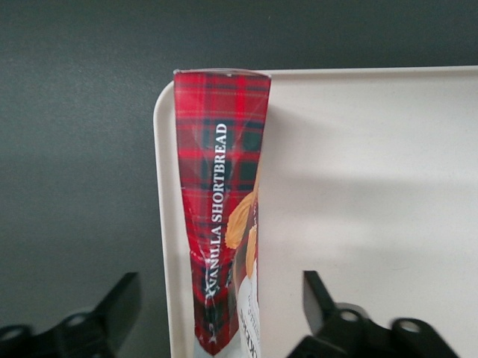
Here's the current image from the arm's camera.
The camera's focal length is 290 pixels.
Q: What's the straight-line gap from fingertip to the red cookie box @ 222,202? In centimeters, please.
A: My estimate: 6.3 cm.
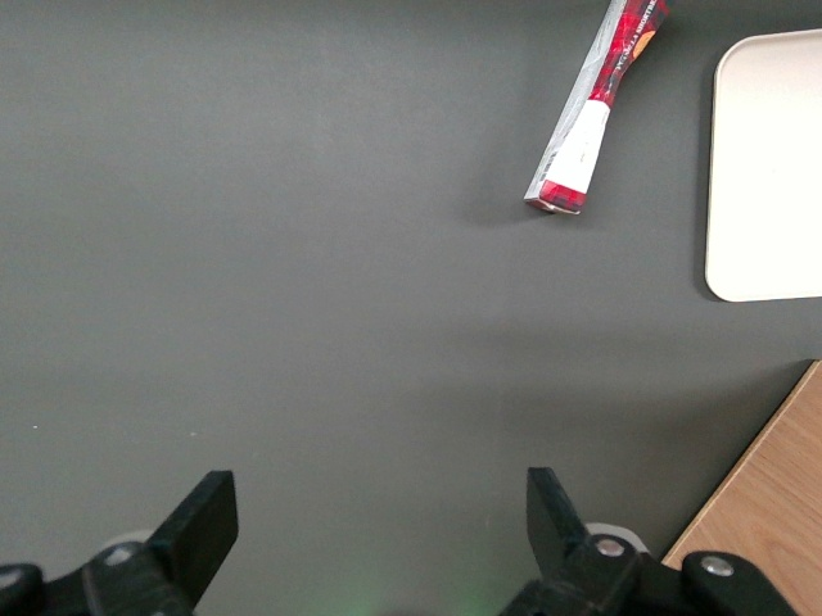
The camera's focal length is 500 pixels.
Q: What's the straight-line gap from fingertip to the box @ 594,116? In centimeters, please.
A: My estimate: 37.3 cm.
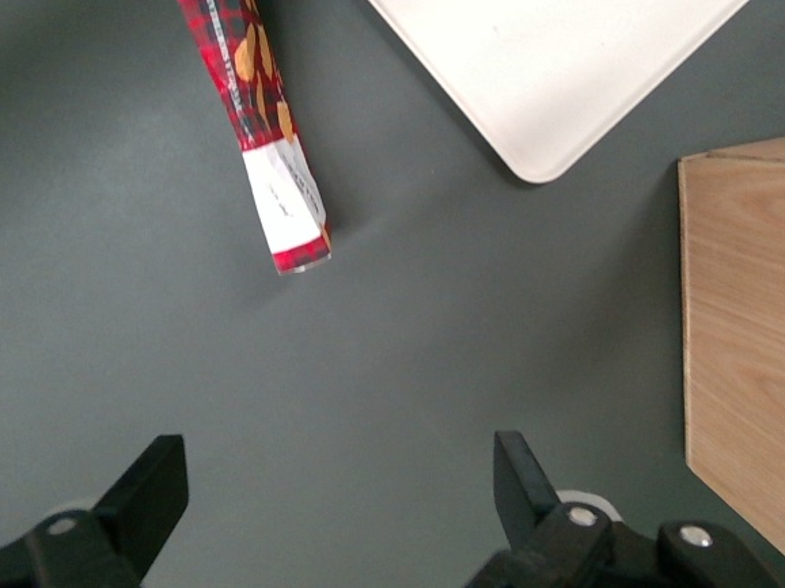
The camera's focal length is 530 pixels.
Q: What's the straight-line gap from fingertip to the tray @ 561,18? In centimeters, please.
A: My estimate: 43.2 cm.
